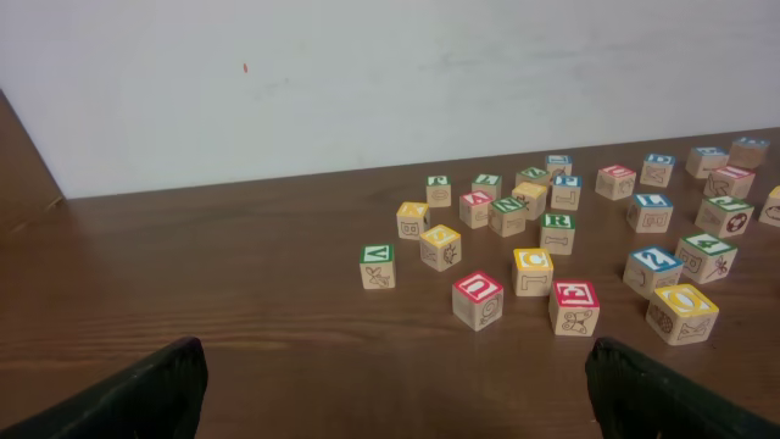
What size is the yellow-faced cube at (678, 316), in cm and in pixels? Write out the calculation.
True size ≈ 4.1 cm
Opposite edges: (659, 335), (701, 294)
Size in the image = √((701 - 659)² + (335 - 294)²) = 59 px
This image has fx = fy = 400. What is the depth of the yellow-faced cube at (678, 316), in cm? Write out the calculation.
Distance from the camera = focal length × true size / size in the image = 400 × 4.1 / 59 = 27.8 cm
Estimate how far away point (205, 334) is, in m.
0.34
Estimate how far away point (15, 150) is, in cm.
56.9
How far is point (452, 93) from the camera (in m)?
0.57
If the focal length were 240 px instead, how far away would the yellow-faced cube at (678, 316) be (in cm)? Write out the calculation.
Distance from the camera = focal length × true size / size in the image = 240 × 4.1 / 59 = 16.7 cm
